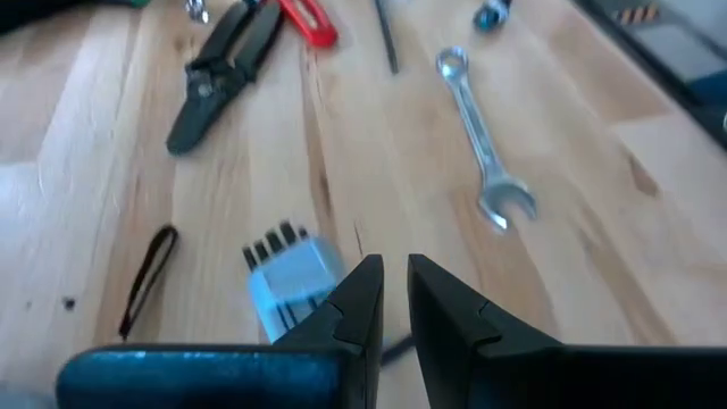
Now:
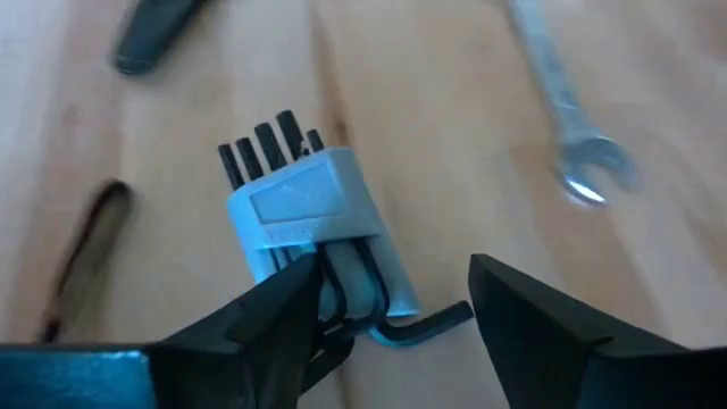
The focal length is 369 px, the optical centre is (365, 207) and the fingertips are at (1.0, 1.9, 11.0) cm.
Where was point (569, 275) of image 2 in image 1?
[490, 285]
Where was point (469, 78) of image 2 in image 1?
[419, 141]
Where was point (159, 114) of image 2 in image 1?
[197, 178]
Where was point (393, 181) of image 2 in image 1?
[360, 217]
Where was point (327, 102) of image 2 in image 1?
[314, 161]
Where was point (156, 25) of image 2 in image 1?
[197, 119]
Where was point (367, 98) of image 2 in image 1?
[343, 158]
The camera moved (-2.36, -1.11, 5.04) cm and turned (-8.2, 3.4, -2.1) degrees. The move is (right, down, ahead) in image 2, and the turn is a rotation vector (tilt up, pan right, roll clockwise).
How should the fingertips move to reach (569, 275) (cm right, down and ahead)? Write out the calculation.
In image 1: (490, 285)
Lens distortion: small
Corrected for the turn = (490, 285) rotated by (8.2, -3.4, 2.1) degrees = (462, 234)
Disparity in x = 462 − 569 = -107 px
Pixels from centre = 462 − 365 = 97 px
Depth = (focal length × move right − pixels from centre × move ahead) ÷ disparity = (369 × (-2.36) − 97 × 5.04) ÷ (-107) = (-870.84 − 488.88) ÷ (-107) = -1359.72 ÷ (-107) = 12.7 cm
Right of the camera = (x − centre x) × depth ÷ focal length = (569 − 365) × 12.7 ÷ 369 = 7.0 cm
Down from the camera = (y − centre y) × depth ÷ focal length = (275 − 207) × 12.7 ÷ 369 = 2.3 cm
From the fingertips = (right, down, depth) − fingertips = (7.0, 2.3, 12.7) − (1.0, 1.9, 11.0) = (6.0, 0.4, 1.7) cm
Would closing now pinch that exact spot? no
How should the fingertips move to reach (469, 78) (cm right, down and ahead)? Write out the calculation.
In image 1: (419, 141)
Lens distortion: small
Corrected for the turn = (419, 141) rotated by (8.2, -3.4, 2.1) degrees = (402, 87)
Disparity in x = 402 − 469 = -67 px
Pixels from centre = 402 − 365 = 37 px
Depth = (focal length × move right − pixels from centre × move ahead) ÷ disparity = (369 × (-2.36) − 37 × 5.04) ÷ (-67) = (-870.84 − 186.48) ÷ (-67) = -1057.32 ÷ (-67) = 15.8 cm
Right of the camera = (x − centre x) × depth ÷ focal length = (469 − 365) × 15.8 ÷ 369 = 4.5 cm
Down from the camera = (y − centre y) × depth ÷ focal length = (78 − 207) × 15.8 ÷ 369 = -5.5 cm
From the fingertips = (right, down, depth) − fingertips = (4.5, -5.5, 15.8) − (1.0, 1.9, 11.0) = (3.5, -7.4, 4.8) cm
Would closing now pinch that exact spot? no
